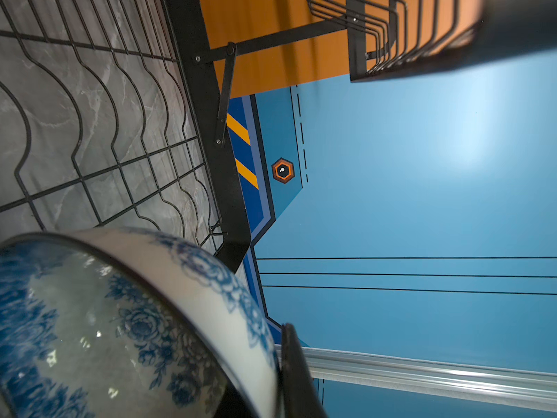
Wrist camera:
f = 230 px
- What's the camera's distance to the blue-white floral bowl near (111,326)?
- 4.3 inches
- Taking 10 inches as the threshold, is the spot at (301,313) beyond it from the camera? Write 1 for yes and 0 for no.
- 1
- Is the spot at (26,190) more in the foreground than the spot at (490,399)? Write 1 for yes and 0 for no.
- 1
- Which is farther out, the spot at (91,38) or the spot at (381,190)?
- the spot at (381,190)
